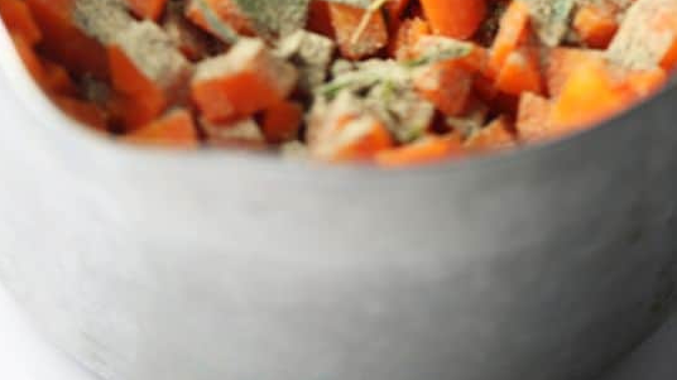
depth of point (648, 57)
Answer:
roughly 38.1 centimeters
depth of the orange carrot cube located at (241, 81)
Answer:
roughly 37.1 centimeters
depth of point (556, 256)
Answer:
roughly 35.6 centimeters
depth of point (494, 211)
Answer:
roughly 34.3 centimeters
depth of point (666, 154)
Answer:
roughly 35.6 centimeters
Quick check: how far is the orange carrot cube located at (241, 81) from point (666, 154)?
Answer:
roughly 6.3 centimeters
What's the distance between point (494, 211) and point (556, 256)?
Answer:
roughly 1.8 centimeters
